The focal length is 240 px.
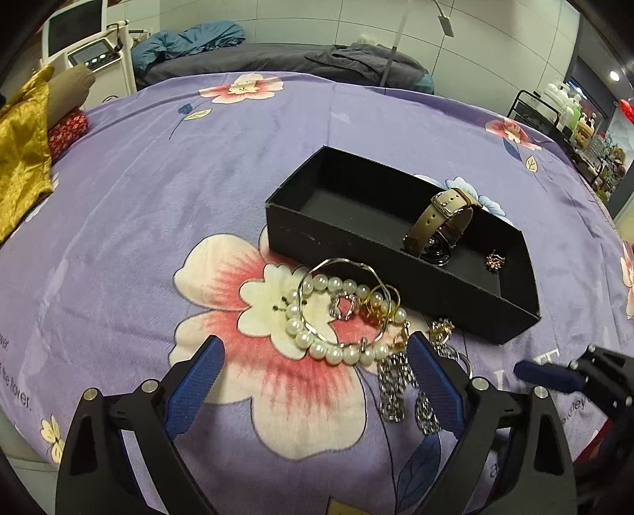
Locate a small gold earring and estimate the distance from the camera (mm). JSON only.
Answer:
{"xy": [494, 260], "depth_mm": 180}

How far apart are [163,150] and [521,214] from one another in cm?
46.8

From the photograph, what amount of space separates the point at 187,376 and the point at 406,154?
320 mm

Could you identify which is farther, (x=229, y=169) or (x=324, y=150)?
(x=229, y=169)

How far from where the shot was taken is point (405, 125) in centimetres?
33.0

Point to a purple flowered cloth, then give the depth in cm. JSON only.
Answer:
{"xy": [167, 190], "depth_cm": 19.2}

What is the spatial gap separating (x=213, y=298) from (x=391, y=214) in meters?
0.160

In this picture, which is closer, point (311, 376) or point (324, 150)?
point (311, 376)

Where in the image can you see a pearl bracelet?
(337, 317)

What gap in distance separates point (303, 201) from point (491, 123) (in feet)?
1.727

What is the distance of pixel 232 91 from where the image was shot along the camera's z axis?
36.6 cm

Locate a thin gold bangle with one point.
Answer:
(341, 264)

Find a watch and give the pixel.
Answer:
[438, 228]

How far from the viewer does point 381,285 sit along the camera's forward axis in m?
0.143

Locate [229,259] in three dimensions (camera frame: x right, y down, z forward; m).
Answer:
(-0.059, -0.005, 0.158)

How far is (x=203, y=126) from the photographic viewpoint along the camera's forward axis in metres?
0.271

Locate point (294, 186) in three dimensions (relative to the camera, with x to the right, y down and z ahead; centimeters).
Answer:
(-1.6, -5.8, 16.9)

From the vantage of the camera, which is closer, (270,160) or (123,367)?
(123,367)

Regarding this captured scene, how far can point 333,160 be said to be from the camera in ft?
0.641

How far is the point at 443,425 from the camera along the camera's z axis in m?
0.066

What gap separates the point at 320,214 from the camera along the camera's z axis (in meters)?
0.197

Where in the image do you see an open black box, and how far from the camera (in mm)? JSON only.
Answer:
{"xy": [349, 242], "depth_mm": 135}

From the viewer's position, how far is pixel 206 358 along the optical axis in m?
0.093
